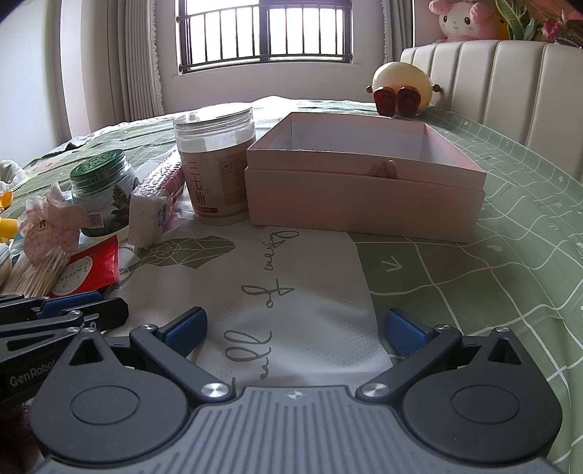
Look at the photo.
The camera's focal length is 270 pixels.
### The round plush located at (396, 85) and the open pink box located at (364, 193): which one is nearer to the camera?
open pink box

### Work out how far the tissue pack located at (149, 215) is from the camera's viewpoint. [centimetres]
19.1

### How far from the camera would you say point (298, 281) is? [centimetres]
17.0

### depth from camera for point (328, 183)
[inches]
8.0

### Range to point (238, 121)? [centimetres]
20.3

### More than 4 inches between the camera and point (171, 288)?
yes

